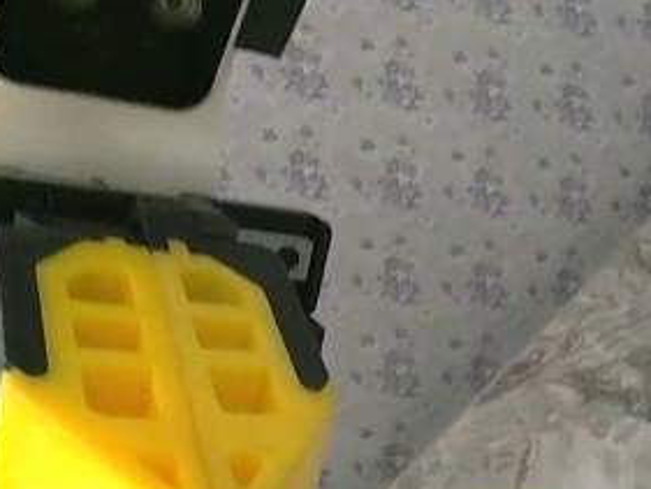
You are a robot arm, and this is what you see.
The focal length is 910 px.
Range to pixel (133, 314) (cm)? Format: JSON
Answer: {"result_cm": 14.1}
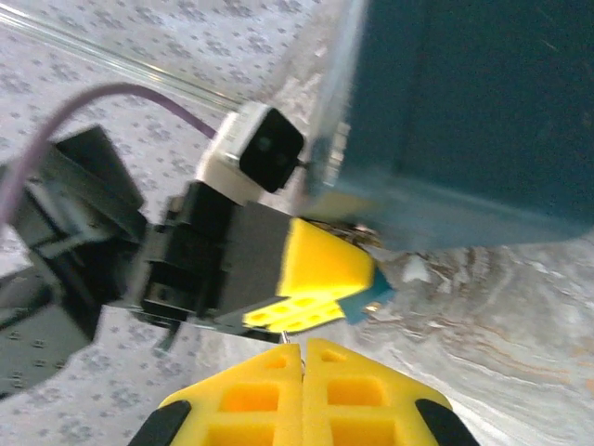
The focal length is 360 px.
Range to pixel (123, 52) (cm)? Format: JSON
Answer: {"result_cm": 74.3}
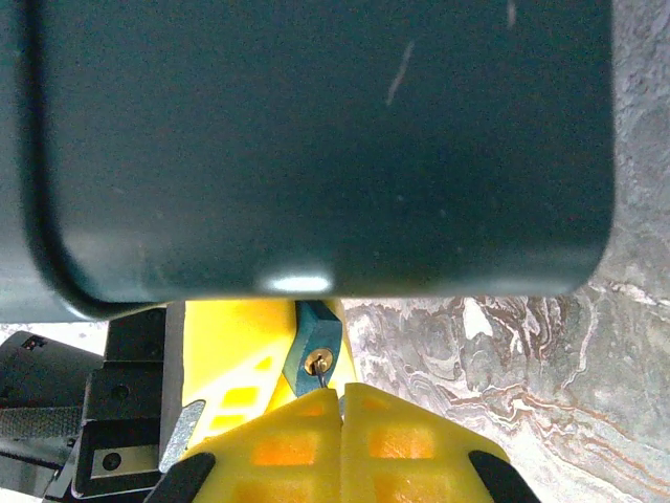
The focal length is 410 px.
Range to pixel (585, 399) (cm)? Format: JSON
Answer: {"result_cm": 11.5}
